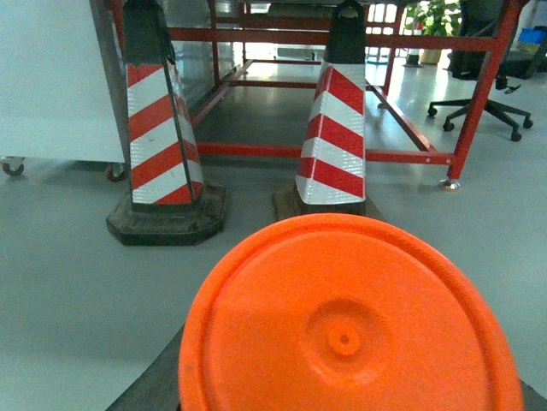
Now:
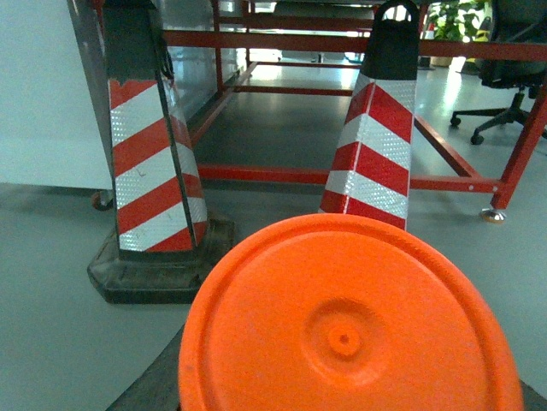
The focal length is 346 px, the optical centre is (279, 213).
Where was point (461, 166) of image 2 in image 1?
[421, 142]
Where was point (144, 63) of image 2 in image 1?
[153, 51]
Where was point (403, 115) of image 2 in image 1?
[356, 92]
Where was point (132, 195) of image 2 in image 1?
[143, 157]
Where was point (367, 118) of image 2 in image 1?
[328, 94]
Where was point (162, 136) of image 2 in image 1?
[167, 109]
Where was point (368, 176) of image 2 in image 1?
[330, 141]
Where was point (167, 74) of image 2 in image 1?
[171, 61]
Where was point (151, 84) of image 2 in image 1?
[159, 67]
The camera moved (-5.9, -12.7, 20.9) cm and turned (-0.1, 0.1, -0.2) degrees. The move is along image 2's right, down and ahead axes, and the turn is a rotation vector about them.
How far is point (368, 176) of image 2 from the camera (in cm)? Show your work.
Same point in image 1: (330, 141)
Lens distortion: small
Corrected for the turn = (330, 141) rotated by (0.1, -0.1, 0.2) degrees = (330, 141)
Disparity in x = 330 − 368 = -38 px
Pixels from centre = 330 − 279 = 51 px
Depth = (focal length × move right − pixels from centre × move ahead) ÷ disparity = (346 × (-5.9) − 51 × 20.9) ÷ (-38) = (-2041.4 − 1065.9) ÷ (-38) = -3107.3 ÷ (-38) = 81.8 cm
